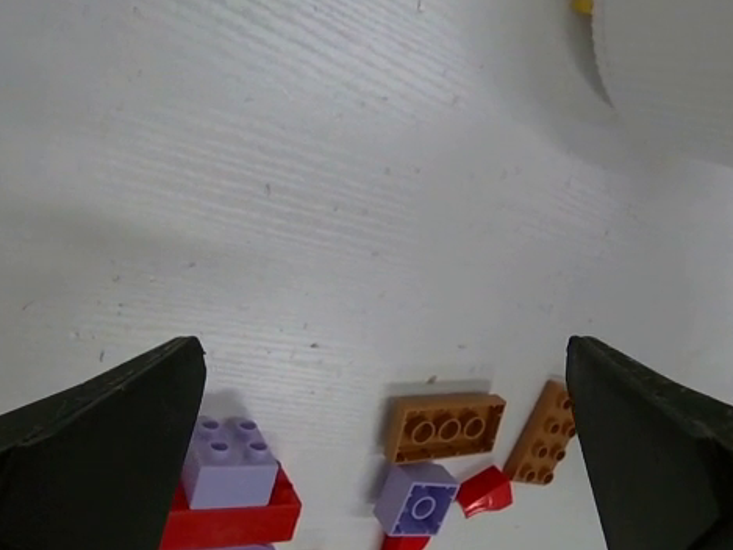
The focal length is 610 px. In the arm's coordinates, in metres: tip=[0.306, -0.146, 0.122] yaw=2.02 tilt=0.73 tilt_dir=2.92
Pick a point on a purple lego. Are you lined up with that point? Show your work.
Purple lego: at (230, 464)
Where the gripper would land if lowered vertically: (253, 243)
Offset right in the picture ≈ -0.023 m
Offset up in the picture ≈ -0.079 m
Picture right, in the arm's axes = (cos(yaw), sin(yaw)) = (cos(2.02), sin(2.02)) = (-0.434, 0.901)
Picture up, in the arm's axes = (-sin(yaw), cos(yaw)) = (-0.901, -0.434)
Move = offset right × picture right + offset up × picture up = -0.023 × (-0.434, 0.901) + (-0.079) × (-0.901, -0.434) = (0.081, 0.014) m
Target = tip + move = (0.306, -0.146) + (0.081, 0.014) = (0.387, -0.132) m
Distance to move = √(0.081² + 0.014²) = 0.082 m
Lined up (within 0.02 m)? 0.082 ≥ 0.02, so no
